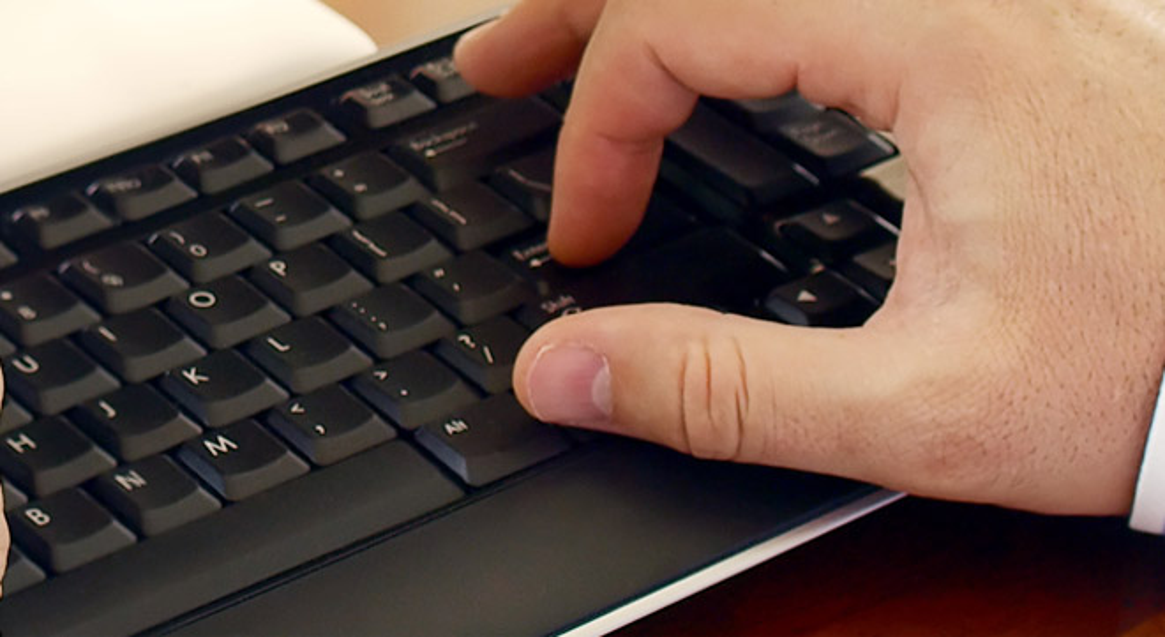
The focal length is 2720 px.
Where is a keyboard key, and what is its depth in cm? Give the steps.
Position in the image: (683, 276)
Opposite edges: (544, 295), (782, 267)
Apparent span = sqrt((782 - 544)**2 + (295 - 267)**2) = 240 px
Physical span ~ 4.6 cm
Distance = focal length * physical span / apparent span = 2720 * 4.6 / 240 = 52.1 cm
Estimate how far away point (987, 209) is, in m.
0.48
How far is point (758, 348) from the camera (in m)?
0.48
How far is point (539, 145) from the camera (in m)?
0.56
